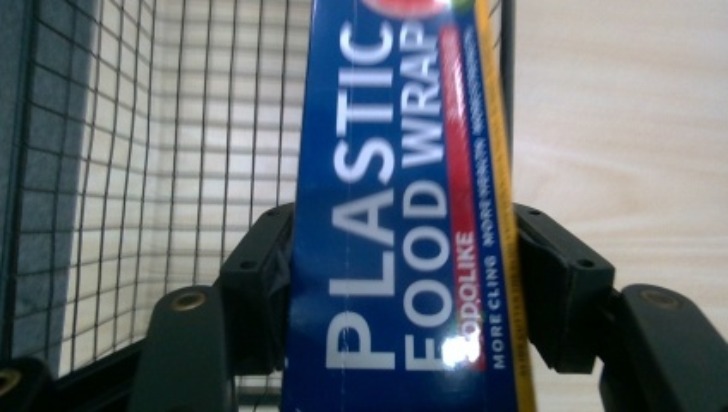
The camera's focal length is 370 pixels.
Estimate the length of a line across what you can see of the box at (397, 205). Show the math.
True size ≈ 4.5 cm
Opposite edges: (298, 206), (510, 204)
Size in pixels = √((510 − 298)² + (206 − 204)²) = 212 px
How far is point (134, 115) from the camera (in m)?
0.185
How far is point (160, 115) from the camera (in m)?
0.187
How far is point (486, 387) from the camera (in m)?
0.068
